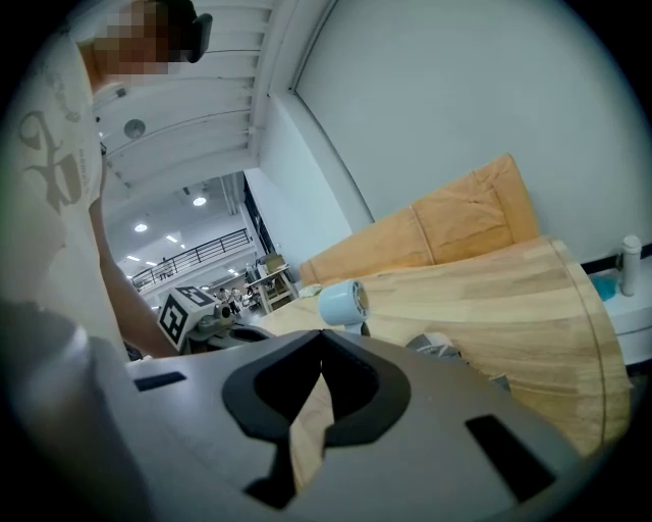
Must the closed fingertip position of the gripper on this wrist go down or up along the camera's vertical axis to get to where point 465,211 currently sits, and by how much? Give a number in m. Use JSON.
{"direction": "up", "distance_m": 0.210}

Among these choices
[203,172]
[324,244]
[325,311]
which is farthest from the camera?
[203,172]

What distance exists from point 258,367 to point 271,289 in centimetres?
253.2

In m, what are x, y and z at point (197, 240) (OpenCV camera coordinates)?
(-4.737, -0.654, 4.760)

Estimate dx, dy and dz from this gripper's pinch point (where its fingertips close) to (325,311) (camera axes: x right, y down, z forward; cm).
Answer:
(0.8, 1.9, 9.5)

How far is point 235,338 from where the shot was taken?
0.187 metres

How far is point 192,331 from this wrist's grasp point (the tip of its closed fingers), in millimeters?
181

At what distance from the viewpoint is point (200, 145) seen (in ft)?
4.551

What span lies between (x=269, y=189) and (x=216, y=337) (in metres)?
2.203

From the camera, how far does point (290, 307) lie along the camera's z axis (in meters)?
0.993

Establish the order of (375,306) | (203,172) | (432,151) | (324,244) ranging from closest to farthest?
(375,306) < (432,151) < (324,244) < (203,172)

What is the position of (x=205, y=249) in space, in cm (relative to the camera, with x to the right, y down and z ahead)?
(-446.4, -31.6, 492.9)

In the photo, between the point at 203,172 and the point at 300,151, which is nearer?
the point at 300,151

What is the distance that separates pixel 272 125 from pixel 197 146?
1.102 m

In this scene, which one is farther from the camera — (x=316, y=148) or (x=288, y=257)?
(x=288, y=257)

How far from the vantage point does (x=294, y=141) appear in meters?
1.074

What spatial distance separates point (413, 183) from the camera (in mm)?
706

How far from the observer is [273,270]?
6.659 ft

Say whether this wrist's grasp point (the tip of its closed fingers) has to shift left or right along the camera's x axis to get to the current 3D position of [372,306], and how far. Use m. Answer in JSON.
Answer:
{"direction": "right", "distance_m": 0.166}

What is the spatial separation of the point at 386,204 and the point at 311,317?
78.7 cm

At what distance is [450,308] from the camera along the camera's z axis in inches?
10.64

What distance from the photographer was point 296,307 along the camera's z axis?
3.015 ft

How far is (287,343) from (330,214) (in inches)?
42.21

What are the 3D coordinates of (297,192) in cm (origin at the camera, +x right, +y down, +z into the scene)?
(-25.0, -61.0, 136.2)

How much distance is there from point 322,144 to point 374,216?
686 millimetres

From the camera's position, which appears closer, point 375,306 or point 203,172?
point 375,306

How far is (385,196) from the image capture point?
2.889ft
